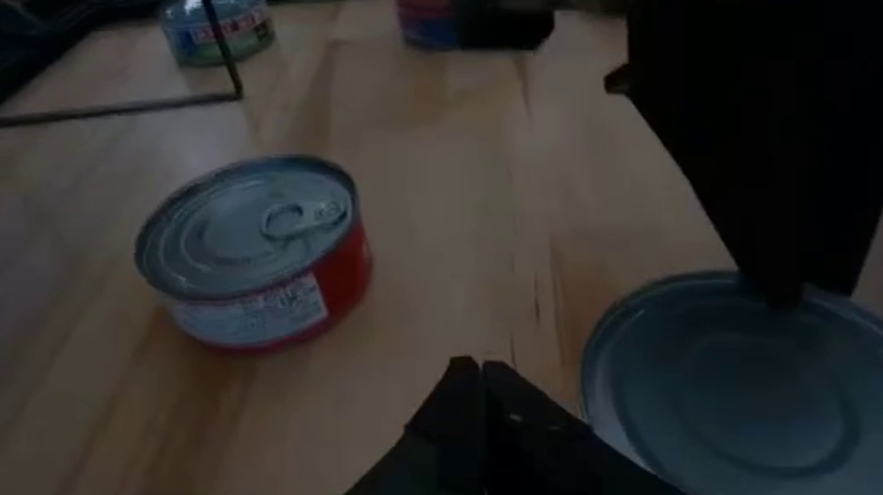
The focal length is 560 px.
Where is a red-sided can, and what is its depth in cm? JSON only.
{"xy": [257, 251], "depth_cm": 20.2}
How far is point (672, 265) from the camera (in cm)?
21.4
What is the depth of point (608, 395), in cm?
13.9
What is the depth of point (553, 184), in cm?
26.1
